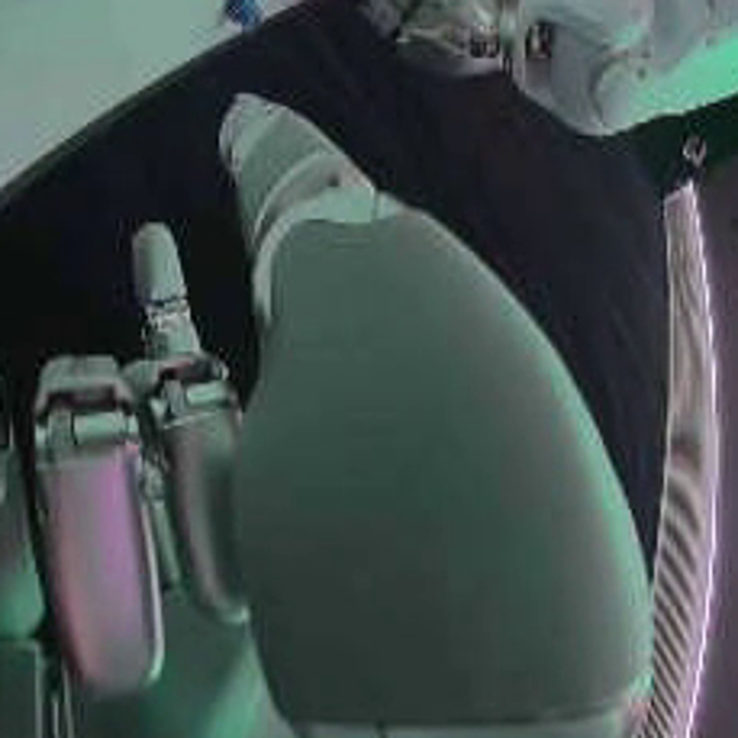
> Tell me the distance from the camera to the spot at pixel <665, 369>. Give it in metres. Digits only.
1.77
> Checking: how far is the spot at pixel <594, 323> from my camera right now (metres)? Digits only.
1.36
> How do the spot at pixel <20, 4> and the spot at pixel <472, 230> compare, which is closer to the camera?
spot at pixel <20, 4>
